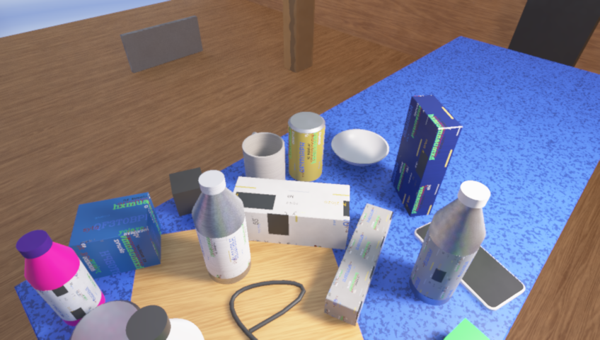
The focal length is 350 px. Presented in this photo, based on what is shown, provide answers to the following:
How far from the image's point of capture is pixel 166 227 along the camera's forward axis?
1.935ft

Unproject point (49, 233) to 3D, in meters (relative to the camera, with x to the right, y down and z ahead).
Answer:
(-1.227, 0.310, 1.715)

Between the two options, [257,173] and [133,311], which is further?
[257,173]

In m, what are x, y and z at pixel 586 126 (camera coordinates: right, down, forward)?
(0.684, -0.104, 0.836)

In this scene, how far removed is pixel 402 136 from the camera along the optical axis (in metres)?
0.61

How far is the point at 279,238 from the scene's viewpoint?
21.90 inches

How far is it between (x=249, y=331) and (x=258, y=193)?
0.654ft

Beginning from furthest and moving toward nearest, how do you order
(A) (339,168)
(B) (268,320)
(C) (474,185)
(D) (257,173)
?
(A) (339,168) > (D) (257,173) > (B) (268,320) > (C) (474,185)

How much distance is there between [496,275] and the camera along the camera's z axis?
1.698 ft

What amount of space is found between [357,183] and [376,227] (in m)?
0.15

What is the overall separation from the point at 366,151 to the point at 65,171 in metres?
2.01

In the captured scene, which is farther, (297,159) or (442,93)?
(442,93)

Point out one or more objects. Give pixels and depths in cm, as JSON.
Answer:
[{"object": "box", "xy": [117, 235], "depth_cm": 47.5}, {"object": "bottle", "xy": [59, 277], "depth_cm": 40.2}, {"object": "mug", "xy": [264, 149], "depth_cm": 67.6}]

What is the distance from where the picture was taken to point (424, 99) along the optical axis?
55.2cm

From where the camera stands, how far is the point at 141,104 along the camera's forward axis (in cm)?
264.4

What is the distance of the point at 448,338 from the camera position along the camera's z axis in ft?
1.36

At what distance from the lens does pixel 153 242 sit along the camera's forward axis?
1.670 feet

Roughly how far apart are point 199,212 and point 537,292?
1638 mm
